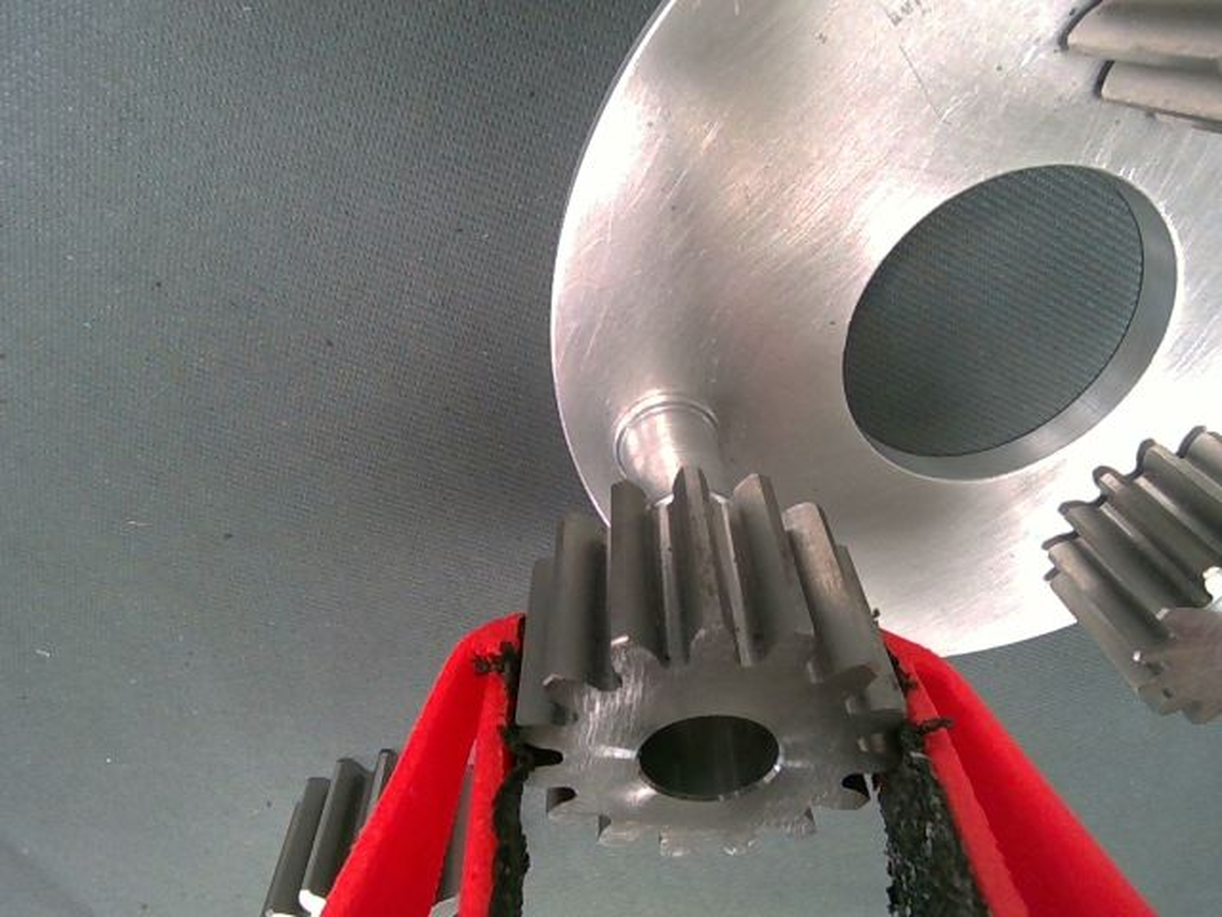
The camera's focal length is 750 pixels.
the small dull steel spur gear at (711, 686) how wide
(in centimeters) roughly 3.8 cm
